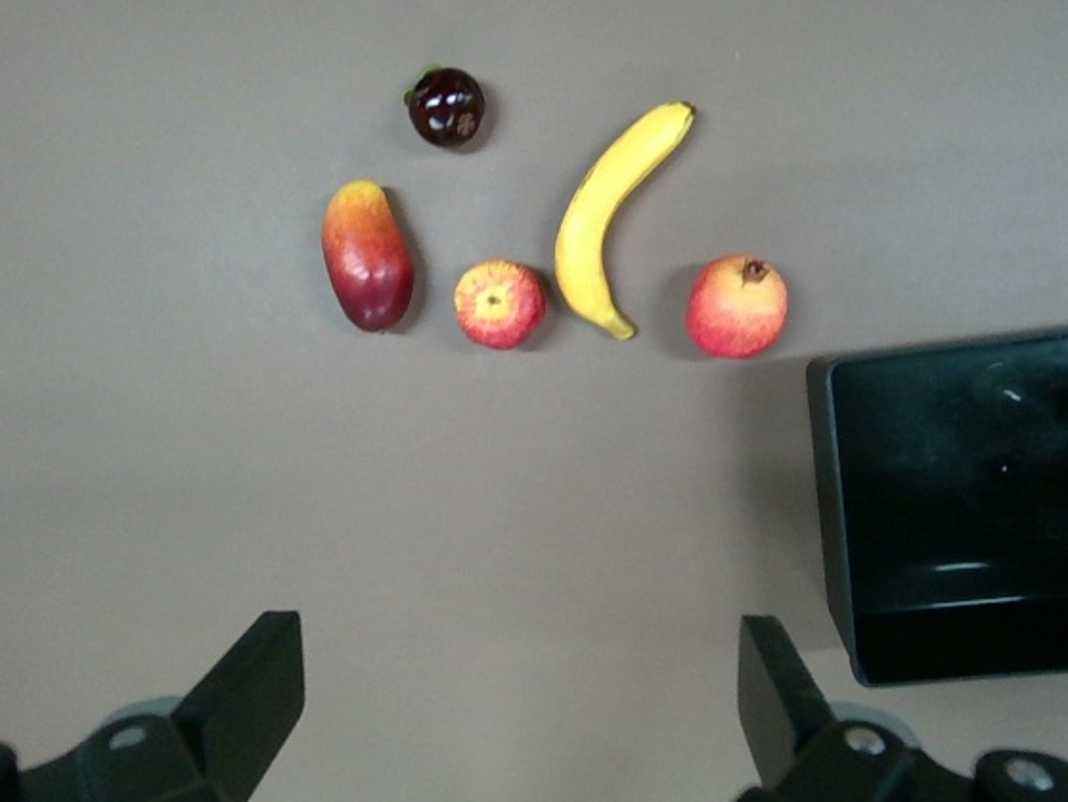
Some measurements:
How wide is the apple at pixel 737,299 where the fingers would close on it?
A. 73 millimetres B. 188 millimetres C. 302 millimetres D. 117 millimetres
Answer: A
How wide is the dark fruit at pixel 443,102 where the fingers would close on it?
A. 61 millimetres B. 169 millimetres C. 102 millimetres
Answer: A
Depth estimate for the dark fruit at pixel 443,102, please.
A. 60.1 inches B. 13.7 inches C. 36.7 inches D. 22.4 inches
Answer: D
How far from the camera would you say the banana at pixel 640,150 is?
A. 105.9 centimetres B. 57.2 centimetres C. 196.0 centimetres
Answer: B
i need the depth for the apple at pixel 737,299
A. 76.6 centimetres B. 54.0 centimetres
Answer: B
